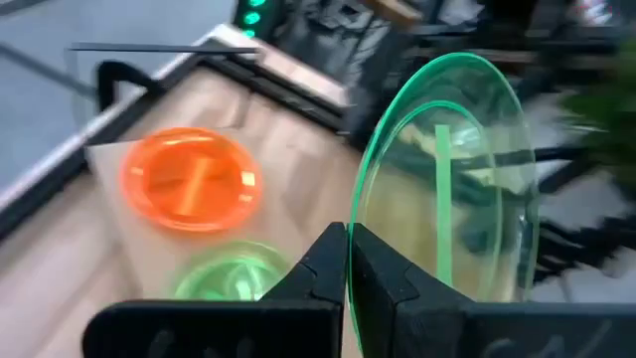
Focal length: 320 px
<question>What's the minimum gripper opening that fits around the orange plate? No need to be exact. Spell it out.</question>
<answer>six inches</answer>
